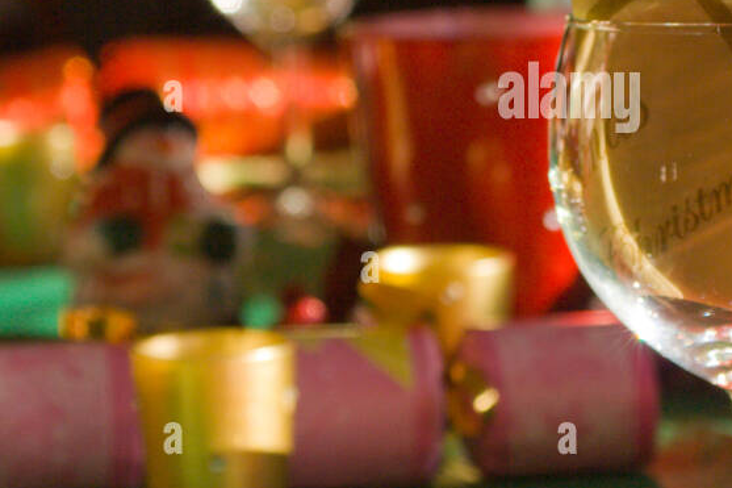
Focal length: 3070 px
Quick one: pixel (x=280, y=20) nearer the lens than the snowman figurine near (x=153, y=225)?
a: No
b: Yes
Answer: a
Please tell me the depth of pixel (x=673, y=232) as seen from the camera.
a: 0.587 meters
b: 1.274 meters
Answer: a
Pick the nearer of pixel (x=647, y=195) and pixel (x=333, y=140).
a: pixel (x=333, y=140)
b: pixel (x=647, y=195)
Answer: b
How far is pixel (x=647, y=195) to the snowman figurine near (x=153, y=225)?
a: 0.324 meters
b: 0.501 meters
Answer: a
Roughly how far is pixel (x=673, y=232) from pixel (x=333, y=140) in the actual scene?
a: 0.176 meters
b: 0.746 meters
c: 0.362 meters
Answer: b
